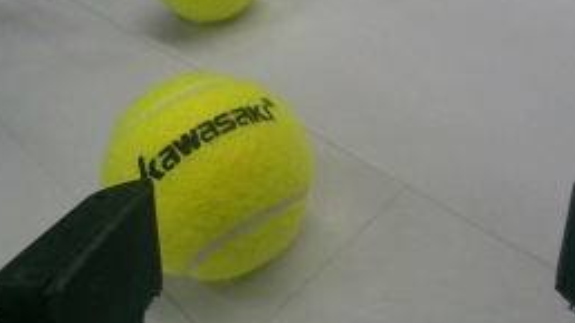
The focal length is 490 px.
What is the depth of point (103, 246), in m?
0.07
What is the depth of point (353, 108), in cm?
23.0
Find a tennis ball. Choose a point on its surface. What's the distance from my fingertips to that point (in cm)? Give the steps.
Where the fingertips would meet: at (351, 208), depth ≈ 11.2 cm
Tennis ball: at (208, 136), depth ≈ 13.4 cm
Ahead = object depth − fingertip depth = 13.4 − 11.2 = 2.2 cm
Right of the fingertips ≈ -3.8 cm
Down from the fingertips ≈ -1.8 cm
Distance = √(ahead² + right² + down²) = √(2.2² + (-3.8)² + (-1.8)²) = 4.7 cm
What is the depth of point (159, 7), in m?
0.32
